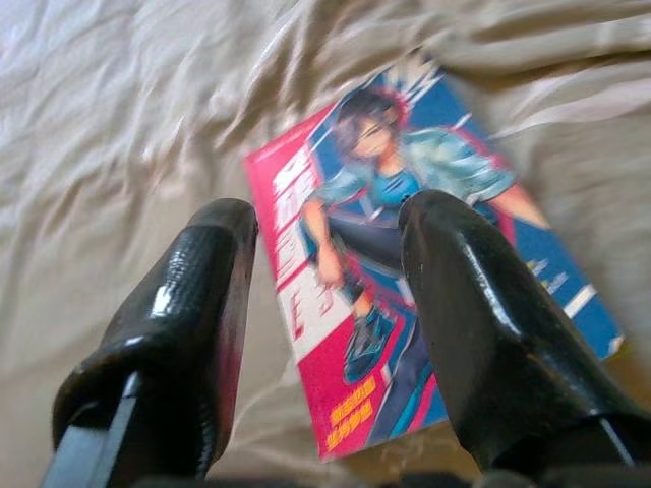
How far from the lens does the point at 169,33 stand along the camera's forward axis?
38.7 centimetres

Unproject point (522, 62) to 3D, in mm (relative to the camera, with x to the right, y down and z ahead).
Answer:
(109, -97, 221)

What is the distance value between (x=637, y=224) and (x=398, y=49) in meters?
0.172

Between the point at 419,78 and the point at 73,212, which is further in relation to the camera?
the point at 73,212

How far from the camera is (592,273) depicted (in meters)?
0.176

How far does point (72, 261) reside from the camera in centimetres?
31.6

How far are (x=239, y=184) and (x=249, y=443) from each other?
0.160 metres

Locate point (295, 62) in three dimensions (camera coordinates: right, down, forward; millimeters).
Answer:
(-22, -130, 296)

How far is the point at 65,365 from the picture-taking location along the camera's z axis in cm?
27.9

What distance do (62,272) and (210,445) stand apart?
311 mm

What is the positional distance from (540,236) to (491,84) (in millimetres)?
99

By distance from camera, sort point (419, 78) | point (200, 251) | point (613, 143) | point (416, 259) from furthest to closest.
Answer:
point (419, 78) → point (613, 143) → point (416, 259) → point (200, 251)

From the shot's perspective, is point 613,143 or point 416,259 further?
point 613,143

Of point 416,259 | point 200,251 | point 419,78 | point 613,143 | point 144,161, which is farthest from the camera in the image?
point 144,161

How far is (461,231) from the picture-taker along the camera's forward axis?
0.233 ft

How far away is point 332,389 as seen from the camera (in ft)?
0.648

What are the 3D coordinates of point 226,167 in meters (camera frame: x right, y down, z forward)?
(-0.070, -0.051, 0.288)

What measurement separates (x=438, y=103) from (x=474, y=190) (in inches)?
2.40

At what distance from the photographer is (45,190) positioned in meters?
0.366

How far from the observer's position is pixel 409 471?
184mm

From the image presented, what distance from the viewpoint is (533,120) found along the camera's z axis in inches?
8.14

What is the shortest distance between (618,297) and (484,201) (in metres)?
0.069

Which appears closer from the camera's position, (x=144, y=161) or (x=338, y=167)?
(x=338, y=167)
